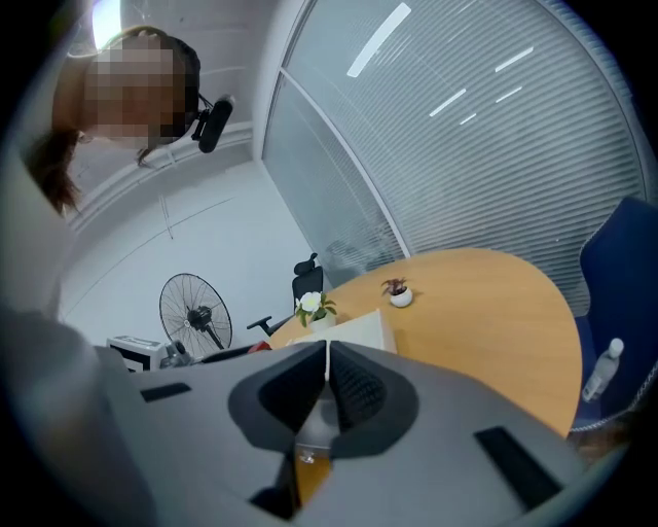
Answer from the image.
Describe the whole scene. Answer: A gripper's dark jaws are in the foreground, in front of a rounded wooden table with small potted plants on it. Behind are a white wall with a fan and a black office chair, and glass panels with blinds, with a blue chair to the right. A person with a blurred-out face leans in at the upper left.
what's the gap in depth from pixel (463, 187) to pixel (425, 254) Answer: 25.1 cm.
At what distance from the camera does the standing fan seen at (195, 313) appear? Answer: 99.2 cm.
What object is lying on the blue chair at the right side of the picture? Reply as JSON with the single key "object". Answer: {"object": "bottle"}
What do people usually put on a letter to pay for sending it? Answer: A postage stamp
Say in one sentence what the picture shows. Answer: A wide-angle view from a gripper shows an office-like room with a wooden table, plants, chairs, a fan, and a person at the upper left.
